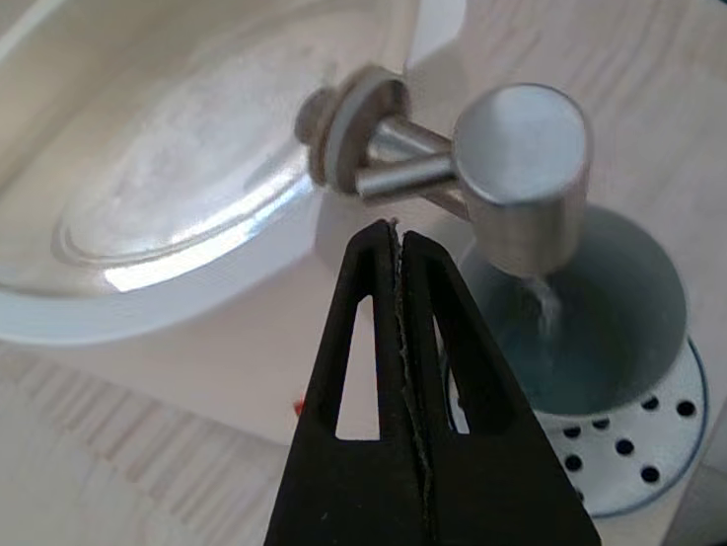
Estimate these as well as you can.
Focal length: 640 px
How far off is point [271, 211] from whoever took this picture? Tell me briefly.
=> It's 0.160 m away.
What's the z-distance of the tap seen at [524, 168] from the camera? Tell me briefly.
=> Somewhere near 0.110 m.
Is point [538, 242] in front of point [608, 294], as seen from the camera? Write 1 for yes and 0 for no.
=> 1
